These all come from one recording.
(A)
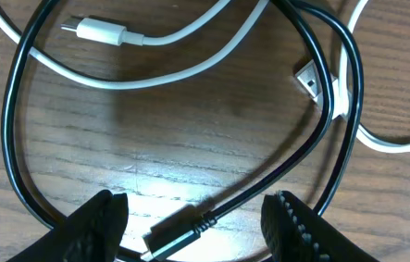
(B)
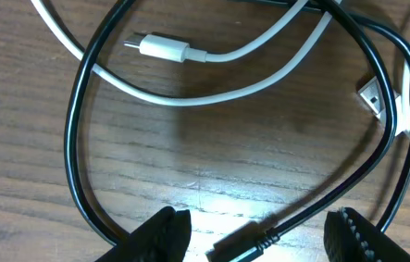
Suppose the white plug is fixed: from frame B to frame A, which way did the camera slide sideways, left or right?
right
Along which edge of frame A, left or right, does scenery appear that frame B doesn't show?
right
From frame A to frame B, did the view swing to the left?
yes
